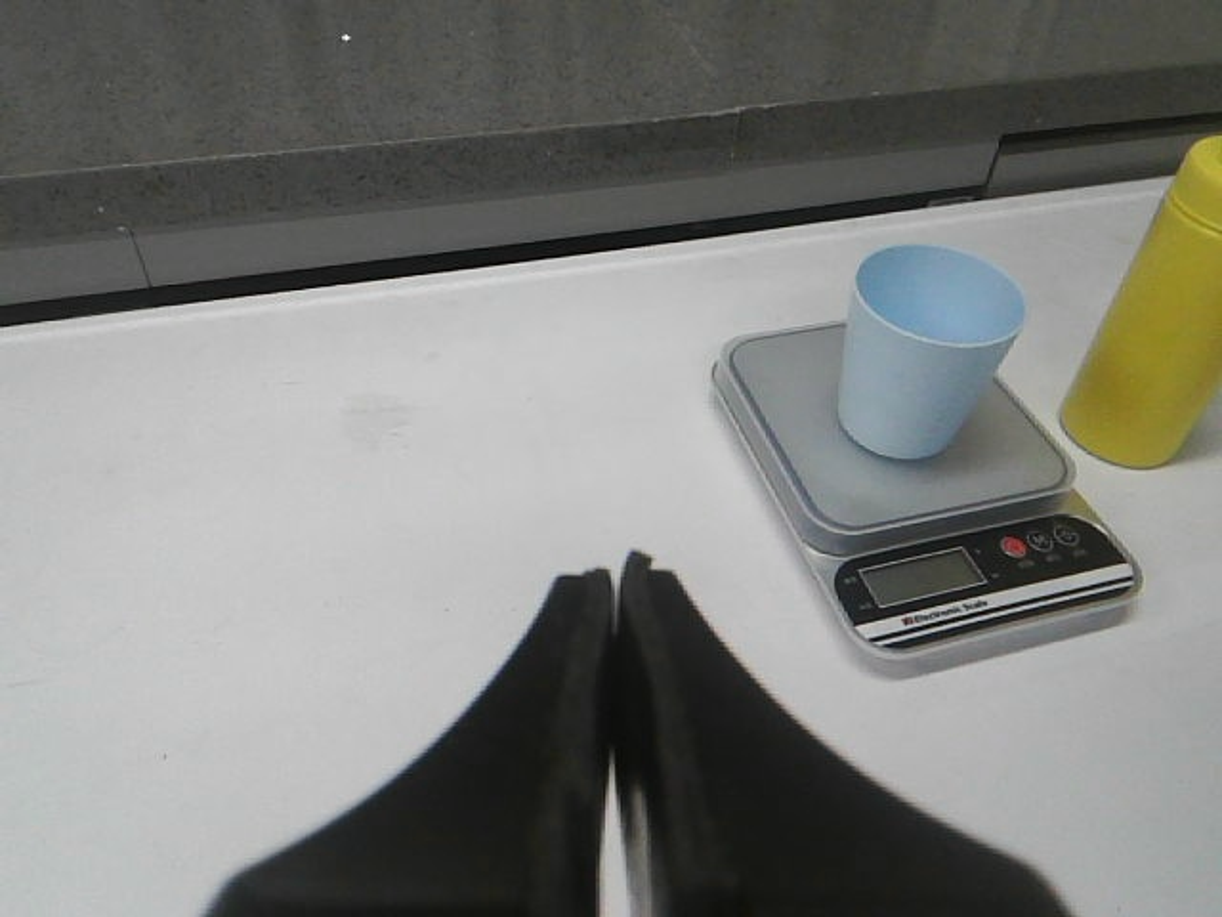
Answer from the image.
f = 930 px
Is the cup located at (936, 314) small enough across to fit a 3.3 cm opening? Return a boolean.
False

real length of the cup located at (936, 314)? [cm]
Based on the photo, the length of the cup located at (936, 314) is estimated at 10.0 cm.

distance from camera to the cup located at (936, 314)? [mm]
The cup located at (936, 314) lies at roughly 458 mm from the camera.

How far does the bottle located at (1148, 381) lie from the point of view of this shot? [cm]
The z-distance from the camera to the bottle located at (1148, 381) is 47.4 cm.

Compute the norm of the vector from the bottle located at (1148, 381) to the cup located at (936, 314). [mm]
The actual distance between the bottle located at (1148, 381) and the cup located at (936, 314) is close to 117 mm.

